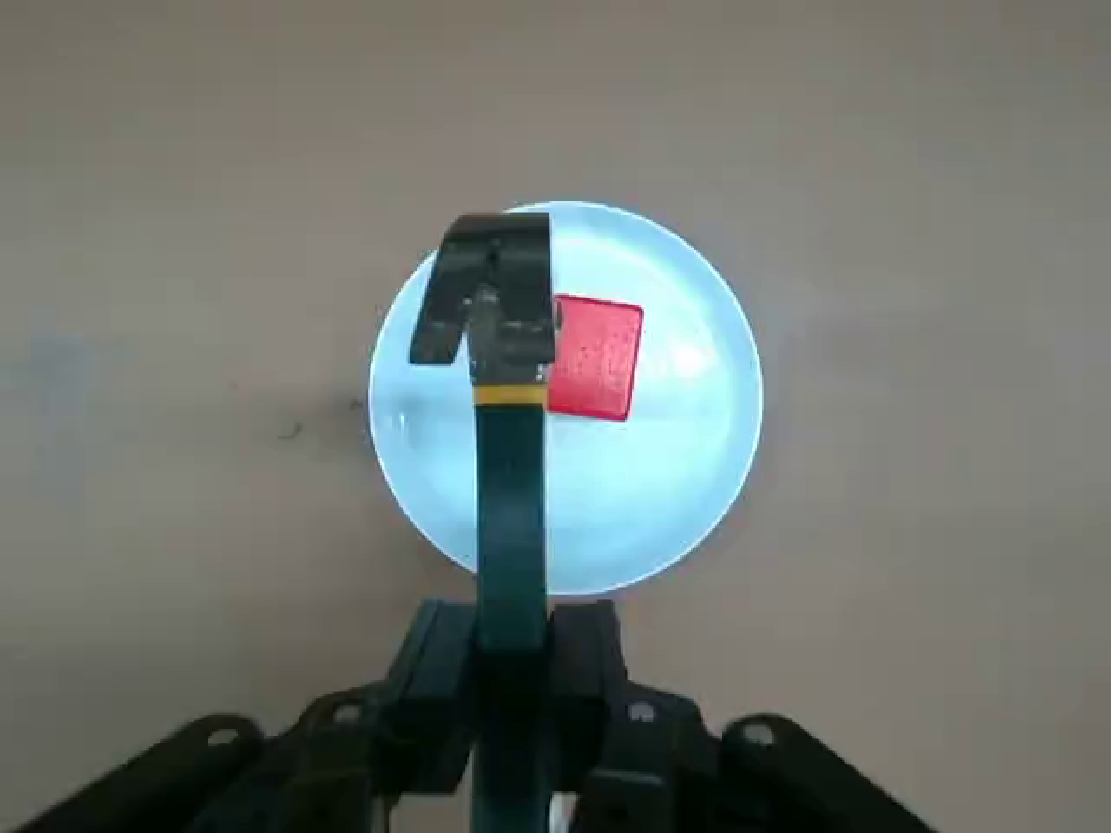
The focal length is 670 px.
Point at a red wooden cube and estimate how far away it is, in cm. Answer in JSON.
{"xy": [598, 358], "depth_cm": 28.4}
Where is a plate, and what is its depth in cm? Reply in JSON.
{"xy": [679, 467], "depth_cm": 32.9}
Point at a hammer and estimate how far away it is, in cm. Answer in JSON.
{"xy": [509, 467], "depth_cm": 12.2}
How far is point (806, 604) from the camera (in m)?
0.34
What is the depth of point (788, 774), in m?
0.09
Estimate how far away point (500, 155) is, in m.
0.32
